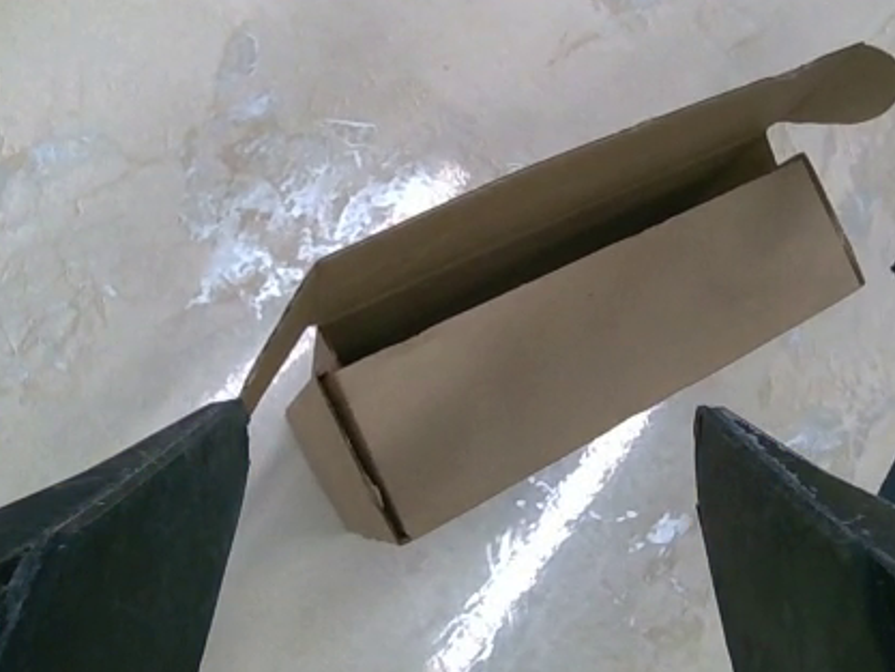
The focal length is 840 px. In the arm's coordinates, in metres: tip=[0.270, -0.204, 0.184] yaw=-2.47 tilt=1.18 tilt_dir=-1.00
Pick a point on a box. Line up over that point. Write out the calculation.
Box: pixel (535, 310)
Where the gripper would land: (403, 470)
Offset right in the image ≈ 0.036 m
Offset up in the image ≈ 0.047 m
Image right, in the arm's axes = (cos(yaw), sin(yaw)) = (cos(-2.47), sin(-2.47)) = (-0.783, -0.622)
Image up, in the arm's axes = (-sin(yaw), cos(yaw)) = (0.622, -0.783)
Move = offset right * image right + offset up * image up = 0.036 * (-0.783, -0.622) + 0.047 * (0.622, -0.783) = (0.001, -0.059) m
Target = tip + move = (0.270, -0.204) + (0.001, -0.059) = (0.271, -0.263) m
Distance to move = sqrt(0.001^2 + (-0.059)^2) = 0.059 m
Lined up already (within 0.02 m)? 0.059 >= 0.02, so no
